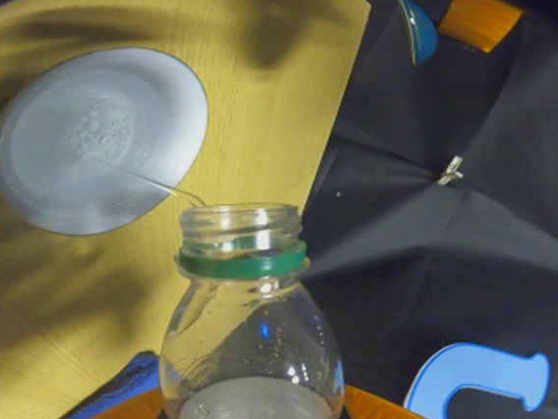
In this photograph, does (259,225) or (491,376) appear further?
(491,376)

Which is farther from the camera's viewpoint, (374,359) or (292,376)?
(374,359)

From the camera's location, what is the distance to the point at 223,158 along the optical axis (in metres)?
0.243

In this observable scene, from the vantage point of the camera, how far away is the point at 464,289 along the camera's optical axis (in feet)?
1.586

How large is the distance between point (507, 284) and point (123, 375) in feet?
2.092

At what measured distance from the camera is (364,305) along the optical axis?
529 mm

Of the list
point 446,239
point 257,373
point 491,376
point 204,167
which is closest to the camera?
point 257,373

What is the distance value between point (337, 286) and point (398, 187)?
30.5 cm

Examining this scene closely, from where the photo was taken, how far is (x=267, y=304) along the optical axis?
0.276 ft

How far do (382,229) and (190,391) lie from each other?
600mm

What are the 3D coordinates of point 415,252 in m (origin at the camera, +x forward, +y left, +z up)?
(0.564, -0.270, -0.085)

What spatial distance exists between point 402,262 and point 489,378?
0.300m

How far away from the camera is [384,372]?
435mm

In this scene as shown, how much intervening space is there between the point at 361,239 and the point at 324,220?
0.334 feet

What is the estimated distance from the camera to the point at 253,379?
76mm

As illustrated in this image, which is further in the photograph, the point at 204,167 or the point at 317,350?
the point at 204,167

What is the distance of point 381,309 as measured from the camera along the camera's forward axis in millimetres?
513

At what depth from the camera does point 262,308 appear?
0.274 feet

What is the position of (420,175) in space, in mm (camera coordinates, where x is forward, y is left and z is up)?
(683, -336, 105)

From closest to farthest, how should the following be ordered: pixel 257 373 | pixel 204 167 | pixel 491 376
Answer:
pixel 257 373 < pixel 204 167 < pixel 491 376

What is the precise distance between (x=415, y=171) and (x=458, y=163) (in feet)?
0.364

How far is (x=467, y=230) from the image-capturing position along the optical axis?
21.99 inches

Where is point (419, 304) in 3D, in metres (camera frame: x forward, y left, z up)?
(0.495, -0.260, -0.181)
